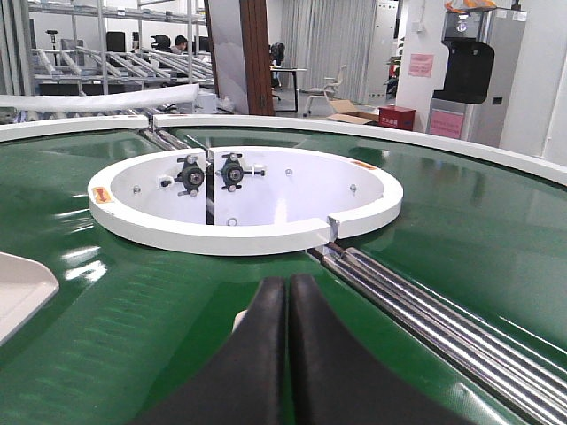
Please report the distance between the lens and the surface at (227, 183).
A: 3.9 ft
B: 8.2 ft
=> A
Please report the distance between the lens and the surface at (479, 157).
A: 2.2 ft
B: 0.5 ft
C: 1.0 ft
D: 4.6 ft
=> D
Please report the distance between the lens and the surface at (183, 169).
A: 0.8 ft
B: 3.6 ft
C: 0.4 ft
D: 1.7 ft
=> B
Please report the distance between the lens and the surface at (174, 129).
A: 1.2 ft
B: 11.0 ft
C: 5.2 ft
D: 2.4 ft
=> C
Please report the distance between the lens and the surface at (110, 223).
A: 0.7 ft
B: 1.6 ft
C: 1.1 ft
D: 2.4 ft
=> D
